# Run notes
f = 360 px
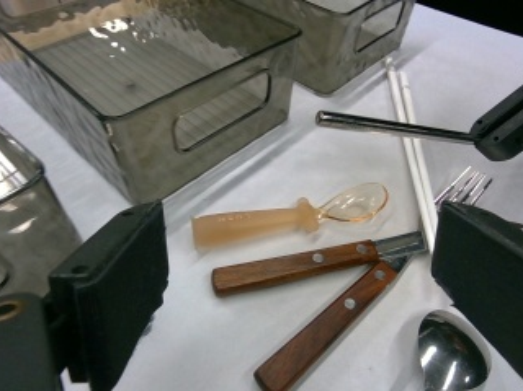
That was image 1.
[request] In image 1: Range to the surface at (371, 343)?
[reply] 18.5 centimeters.
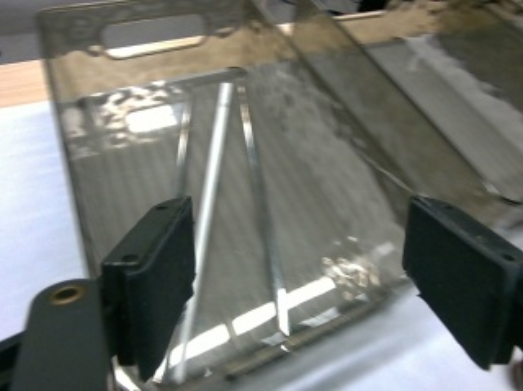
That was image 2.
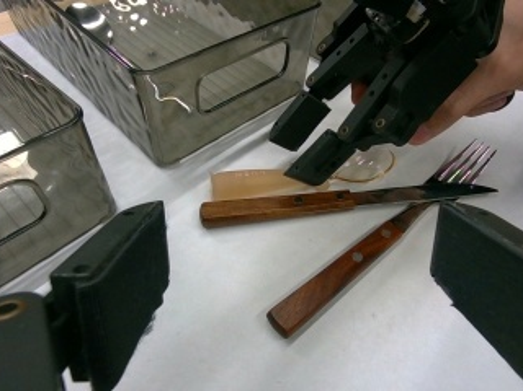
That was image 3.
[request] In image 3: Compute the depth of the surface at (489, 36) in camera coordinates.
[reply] 15.4 centimeters.
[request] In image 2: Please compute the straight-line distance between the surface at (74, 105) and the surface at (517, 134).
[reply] 37.3 centimeters.
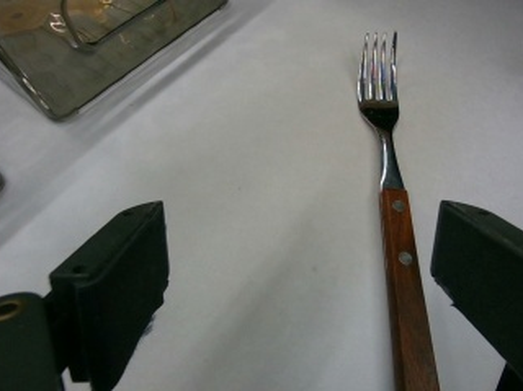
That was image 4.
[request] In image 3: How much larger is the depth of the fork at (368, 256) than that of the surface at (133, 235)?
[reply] 12.3 centimeters.
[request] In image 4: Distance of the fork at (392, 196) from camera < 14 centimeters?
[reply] No.
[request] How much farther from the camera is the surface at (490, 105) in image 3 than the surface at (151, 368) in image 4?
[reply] 5.4 centimeters.
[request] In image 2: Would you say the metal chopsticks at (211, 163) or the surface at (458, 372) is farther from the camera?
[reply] The metal chopsticks at (211, 163).
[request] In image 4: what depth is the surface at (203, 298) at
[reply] 16.0 centimeters.
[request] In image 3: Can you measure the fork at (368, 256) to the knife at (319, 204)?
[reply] 4.5 centimeters.
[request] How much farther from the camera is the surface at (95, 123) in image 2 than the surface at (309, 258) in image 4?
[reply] 12.0 centimeters.
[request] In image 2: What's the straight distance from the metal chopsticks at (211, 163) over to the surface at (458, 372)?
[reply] 21.0 centimeters.
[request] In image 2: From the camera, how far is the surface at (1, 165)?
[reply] 25.8 centimeters.
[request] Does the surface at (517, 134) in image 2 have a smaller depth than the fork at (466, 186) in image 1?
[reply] No.
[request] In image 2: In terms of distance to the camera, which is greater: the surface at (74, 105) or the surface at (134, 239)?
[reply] The surface at (74, 105).
